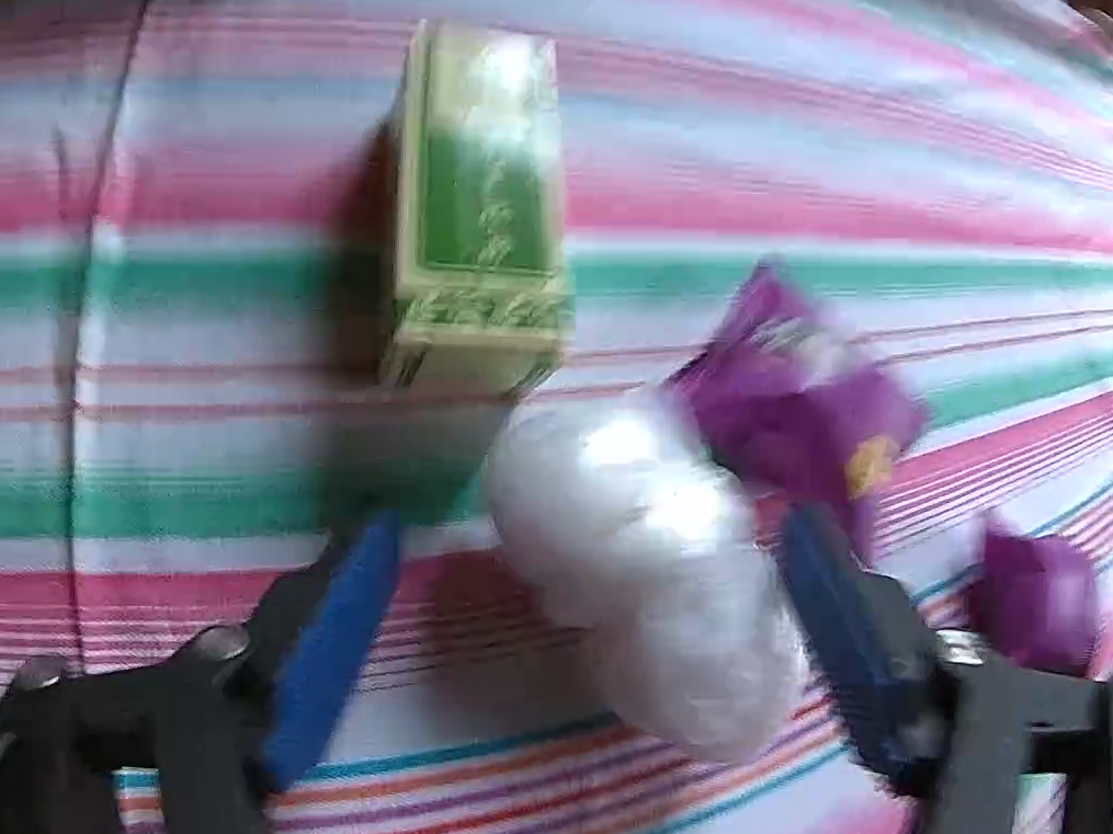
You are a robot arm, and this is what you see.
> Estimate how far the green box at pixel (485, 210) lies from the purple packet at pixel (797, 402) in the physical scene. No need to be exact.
3 inches
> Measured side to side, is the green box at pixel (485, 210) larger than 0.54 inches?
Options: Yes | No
Yes
